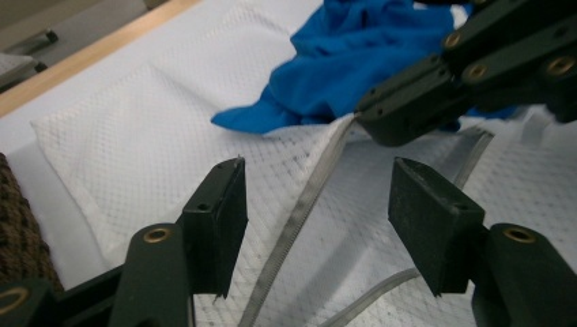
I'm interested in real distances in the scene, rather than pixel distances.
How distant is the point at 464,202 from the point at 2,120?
16.77 inches

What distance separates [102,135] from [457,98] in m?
0.290

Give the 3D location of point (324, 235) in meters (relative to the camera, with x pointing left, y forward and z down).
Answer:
(-0.023, 0.193, 0.047)

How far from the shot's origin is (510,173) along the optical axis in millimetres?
197

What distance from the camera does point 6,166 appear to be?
0.838 feet

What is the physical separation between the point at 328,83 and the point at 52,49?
2061 mm

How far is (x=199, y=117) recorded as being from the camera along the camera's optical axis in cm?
27.4

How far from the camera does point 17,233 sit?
0.195m

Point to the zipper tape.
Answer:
[300, 205]

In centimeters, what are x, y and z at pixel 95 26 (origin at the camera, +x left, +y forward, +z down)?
(114.4, 173.6, -81.3)

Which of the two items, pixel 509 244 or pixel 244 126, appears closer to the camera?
pixel 509 244

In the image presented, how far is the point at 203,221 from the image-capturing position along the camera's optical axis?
7.0 centimetres

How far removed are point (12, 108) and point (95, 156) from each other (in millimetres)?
186

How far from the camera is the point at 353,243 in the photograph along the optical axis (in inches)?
7.38

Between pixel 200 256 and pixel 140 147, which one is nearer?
pixel 200 256

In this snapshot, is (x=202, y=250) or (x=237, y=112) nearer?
(x=202, y=250)

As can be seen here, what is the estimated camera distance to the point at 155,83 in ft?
1.025

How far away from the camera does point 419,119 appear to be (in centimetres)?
12.3
